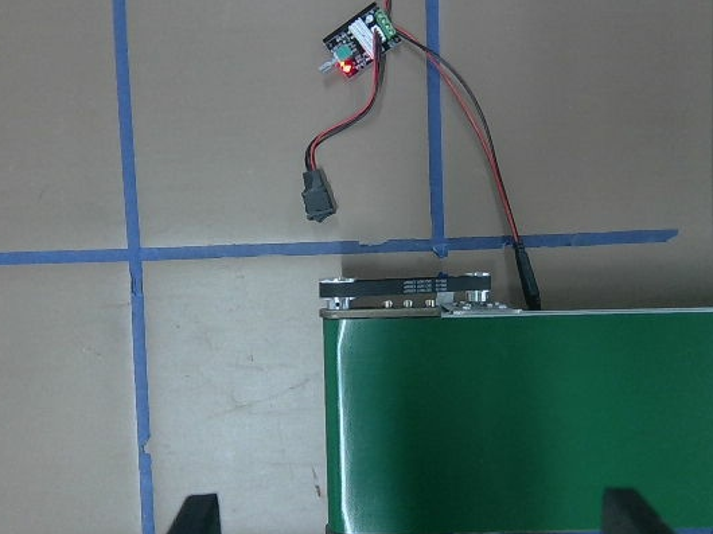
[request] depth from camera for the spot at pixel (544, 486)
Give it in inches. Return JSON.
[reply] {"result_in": 16.5}
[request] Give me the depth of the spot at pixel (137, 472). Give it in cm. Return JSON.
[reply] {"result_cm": 49.8}
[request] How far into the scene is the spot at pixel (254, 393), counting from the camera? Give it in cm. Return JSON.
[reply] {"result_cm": 49.4}
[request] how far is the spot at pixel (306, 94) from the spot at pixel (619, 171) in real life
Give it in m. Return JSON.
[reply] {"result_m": 0.249}
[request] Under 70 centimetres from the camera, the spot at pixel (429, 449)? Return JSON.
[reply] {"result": true}
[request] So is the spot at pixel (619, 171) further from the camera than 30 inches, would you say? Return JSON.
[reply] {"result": false}
